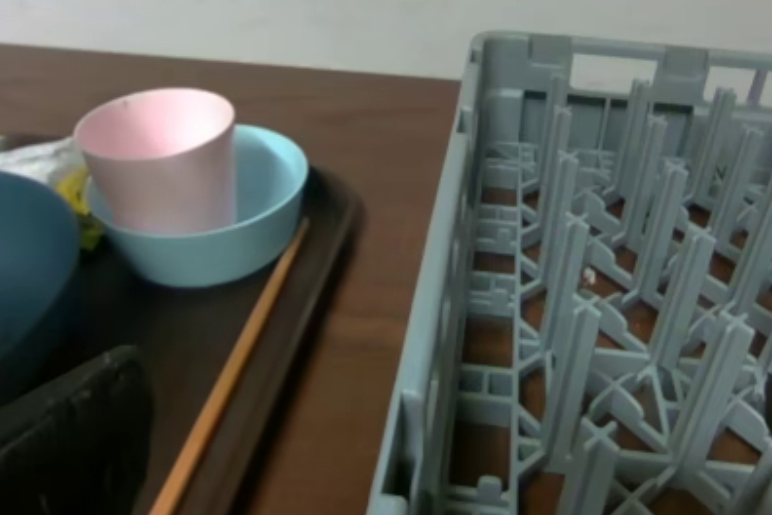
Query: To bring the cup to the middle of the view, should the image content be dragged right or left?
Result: right
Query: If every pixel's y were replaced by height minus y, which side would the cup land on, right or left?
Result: left
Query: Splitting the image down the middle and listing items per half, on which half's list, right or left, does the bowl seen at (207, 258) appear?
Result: left
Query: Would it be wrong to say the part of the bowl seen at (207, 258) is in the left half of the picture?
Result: no
